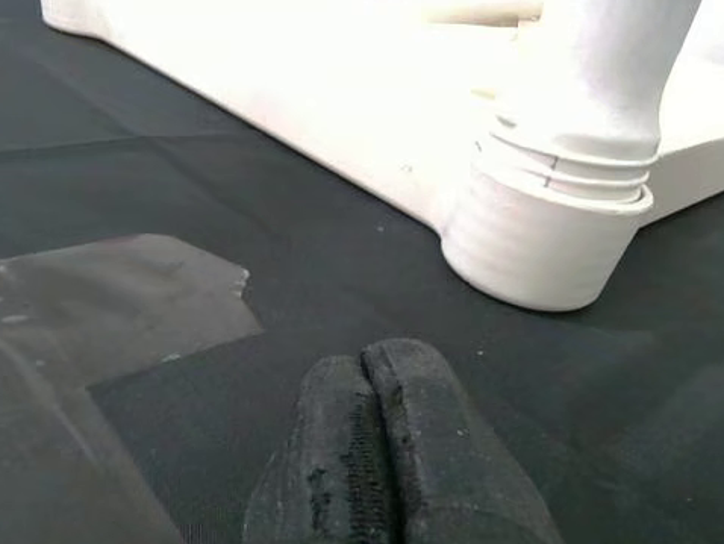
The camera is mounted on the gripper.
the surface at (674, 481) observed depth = 6 inches
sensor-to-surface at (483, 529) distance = 2 inches
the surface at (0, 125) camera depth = 9 inches
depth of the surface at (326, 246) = 8 inches
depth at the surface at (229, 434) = 5 inches
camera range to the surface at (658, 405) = 7 inches
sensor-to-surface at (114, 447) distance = 5 inches
